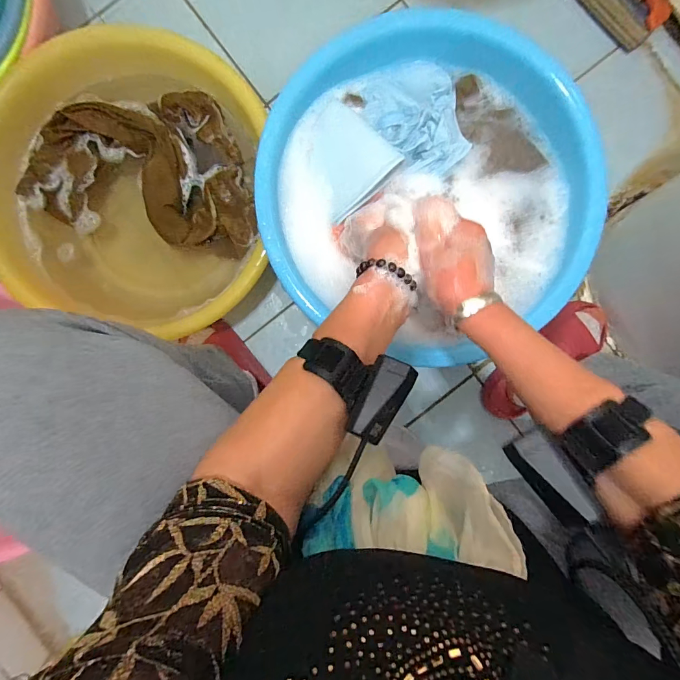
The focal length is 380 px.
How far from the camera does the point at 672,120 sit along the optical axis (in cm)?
66.8

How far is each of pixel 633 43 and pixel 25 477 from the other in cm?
98.7

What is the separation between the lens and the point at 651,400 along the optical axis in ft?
1.394

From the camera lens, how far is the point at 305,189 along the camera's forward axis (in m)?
0.508

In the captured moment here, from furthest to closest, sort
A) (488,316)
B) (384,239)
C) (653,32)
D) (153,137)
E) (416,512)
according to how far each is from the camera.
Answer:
(653,32) → (153,137) → (384,239) → (488,316) → (416,512)

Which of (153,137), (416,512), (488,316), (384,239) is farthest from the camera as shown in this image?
(153,137)

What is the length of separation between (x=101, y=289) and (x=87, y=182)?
6.40 inches

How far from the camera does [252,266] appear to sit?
1.801ft

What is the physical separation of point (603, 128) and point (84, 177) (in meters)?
0.911

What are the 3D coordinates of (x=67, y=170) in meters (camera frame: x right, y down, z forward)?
(-0.411, -0.257, 0.568)

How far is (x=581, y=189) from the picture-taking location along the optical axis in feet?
1.669

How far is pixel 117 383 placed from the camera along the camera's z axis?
252mm

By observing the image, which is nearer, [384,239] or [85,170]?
[384,239]

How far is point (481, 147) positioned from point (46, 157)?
637 mm

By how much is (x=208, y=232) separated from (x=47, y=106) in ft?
0.950

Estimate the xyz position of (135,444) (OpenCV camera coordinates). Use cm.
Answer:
(-13.6, 6.9, 25.8)

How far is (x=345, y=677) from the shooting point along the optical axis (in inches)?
5.68

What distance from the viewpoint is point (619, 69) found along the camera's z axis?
2.210 ft

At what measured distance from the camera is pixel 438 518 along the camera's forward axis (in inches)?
10.09

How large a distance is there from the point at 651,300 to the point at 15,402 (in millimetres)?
736

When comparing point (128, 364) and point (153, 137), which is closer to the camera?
point (128, 364)

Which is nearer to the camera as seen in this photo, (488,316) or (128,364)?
(128,364)

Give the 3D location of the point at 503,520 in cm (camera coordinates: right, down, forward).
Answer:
(11.7, 12.9, 28.0)
